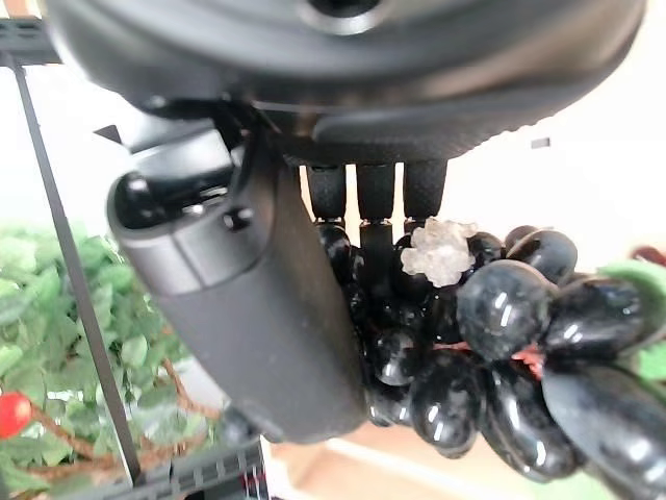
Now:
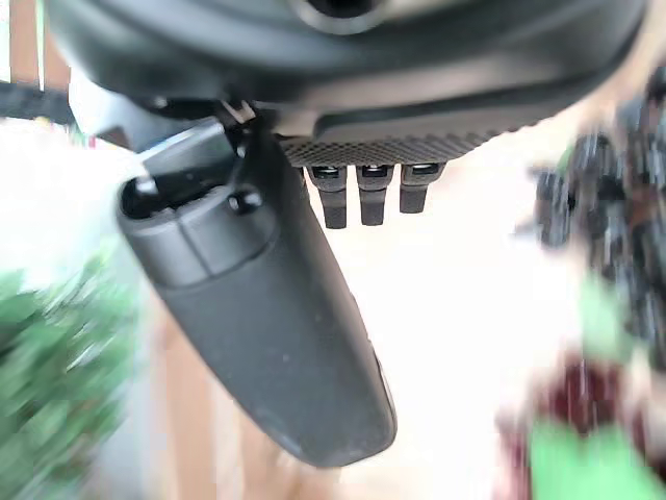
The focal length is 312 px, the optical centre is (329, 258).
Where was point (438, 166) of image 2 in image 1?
on the gripper
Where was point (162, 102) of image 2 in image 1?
on the gripper
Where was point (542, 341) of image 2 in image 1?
[612, 243]
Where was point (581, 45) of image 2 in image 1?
on the gripper
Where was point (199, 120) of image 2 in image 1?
on the gripper
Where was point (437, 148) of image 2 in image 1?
on the gripper
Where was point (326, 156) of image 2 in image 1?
on the gripper
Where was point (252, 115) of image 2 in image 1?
on the gripper
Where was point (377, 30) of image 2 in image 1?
on the gripper
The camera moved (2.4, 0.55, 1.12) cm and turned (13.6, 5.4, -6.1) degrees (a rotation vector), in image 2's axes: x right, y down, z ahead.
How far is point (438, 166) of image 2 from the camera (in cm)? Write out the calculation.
Match in image 1: it moves with the camera, so can't triangulate
Estimated depth ≈ 11.7 cm
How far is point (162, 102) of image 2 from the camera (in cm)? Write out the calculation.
Match in image 1: it moves with the camera, so can't triangulate
Estimated depth ≈ 5.0 cm
